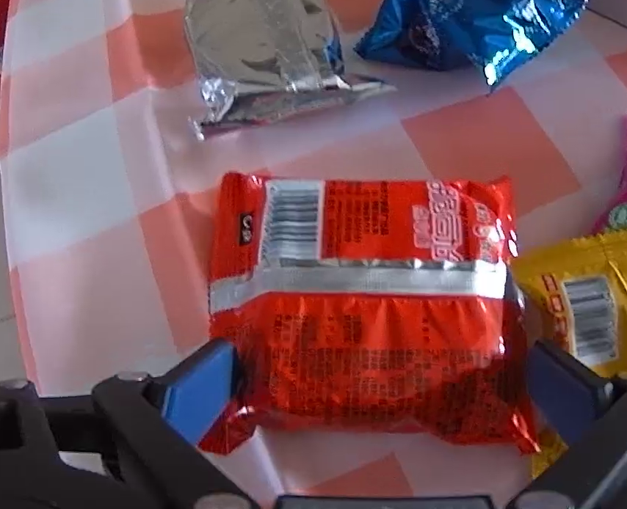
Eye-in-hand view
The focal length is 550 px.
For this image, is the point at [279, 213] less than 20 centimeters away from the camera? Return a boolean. True
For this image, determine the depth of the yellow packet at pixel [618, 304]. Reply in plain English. 14.6 centimeters.
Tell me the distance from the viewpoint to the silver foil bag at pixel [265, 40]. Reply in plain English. That's 19.4 centimeters.
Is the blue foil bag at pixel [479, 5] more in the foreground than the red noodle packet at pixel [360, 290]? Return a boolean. False
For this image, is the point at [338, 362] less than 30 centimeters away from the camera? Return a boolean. True
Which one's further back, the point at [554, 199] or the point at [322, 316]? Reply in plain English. The point at [554, 199] sits farther back.
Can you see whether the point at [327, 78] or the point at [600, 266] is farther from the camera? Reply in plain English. The point at [327, 78] is the farther one.
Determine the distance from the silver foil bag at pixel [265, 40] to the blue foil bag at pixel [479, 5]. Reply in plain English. Looks like 8.0 centimeters.
